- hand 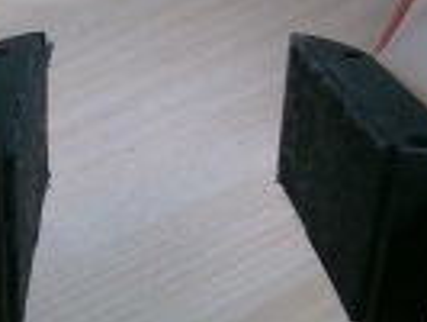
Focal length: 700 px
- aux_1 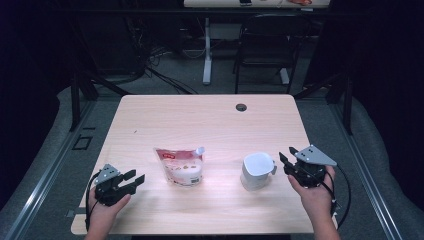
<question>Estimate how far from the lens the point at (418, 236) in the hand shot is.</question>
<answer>It's about 8.5 centimetres away.</answer>
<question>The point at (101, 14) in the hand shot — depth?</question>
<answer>That's 20.3 centimetres.</answer>
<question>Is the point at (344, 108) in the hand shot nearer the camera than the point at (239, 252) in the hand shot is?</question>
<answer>Yes.</answer>
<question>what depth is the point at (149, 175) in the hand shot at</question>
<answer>Its depth is about 17.8 centimetres.</answer>
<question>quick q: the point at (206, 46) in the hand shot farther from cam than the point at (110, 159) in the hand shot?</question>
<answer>Yes.</answer>
